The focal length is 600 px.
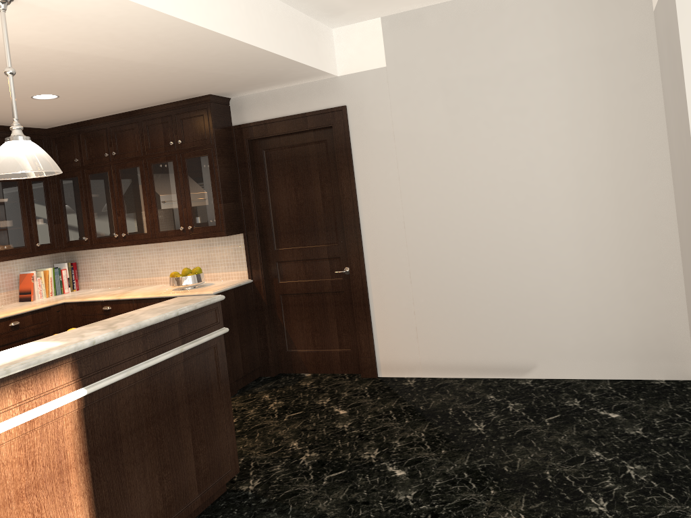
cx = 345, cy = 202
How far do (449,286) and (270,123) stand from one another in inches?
83.5

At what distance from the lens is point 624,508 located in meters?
2.71

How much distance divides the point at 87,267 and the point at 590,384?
4953 millimetres

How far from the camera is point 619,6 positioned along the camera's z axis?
13.9 ft

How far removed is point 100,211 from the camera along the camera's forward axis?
579 centimetres

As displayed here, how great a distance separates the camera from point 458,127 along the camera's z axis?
471cm

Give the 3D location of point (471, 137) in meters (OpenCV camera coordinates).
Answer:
(0.99, -0.51, 4.67)

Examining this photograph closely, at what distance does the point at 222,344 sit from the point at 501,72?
9.45 ft

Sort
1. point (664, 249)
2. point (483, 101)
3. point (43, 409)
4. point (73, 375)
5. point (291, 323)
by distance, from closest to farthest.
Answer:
point (43, 409)
point (73, 375)
point (664, 249)
point (483, 101)
point (291, 323)

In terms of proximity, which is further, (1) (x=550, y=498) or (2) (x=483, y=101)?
(2) (x=483, y=101)

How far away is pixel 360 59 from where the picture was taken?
500cm

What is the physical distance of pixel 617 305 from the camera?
4.33 metres

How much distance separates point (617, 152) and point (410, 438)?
97.3 inches

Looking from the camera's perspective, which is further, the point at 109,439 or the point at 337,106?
the point at 337,106

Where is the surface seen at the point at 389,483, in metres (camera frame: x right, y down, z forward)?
(0.24, 1.51, 3.19)

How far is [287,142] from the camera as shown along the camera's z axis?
539 centimetres

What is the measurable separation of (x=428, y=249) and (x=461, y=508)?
227 cm

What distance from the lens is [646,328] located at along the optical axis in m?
4.27

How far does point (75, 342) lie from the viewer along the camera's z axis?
243 centimetres

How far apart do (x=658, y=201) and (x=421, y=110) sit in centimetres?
186

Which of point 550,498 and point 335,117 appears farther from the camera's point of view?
point 335,117

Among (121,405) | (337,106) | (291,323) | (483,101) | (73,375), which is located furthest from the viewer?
(291,323)

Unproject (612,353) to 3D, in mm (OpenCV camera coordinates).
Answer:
(1954, 1102, 4363)
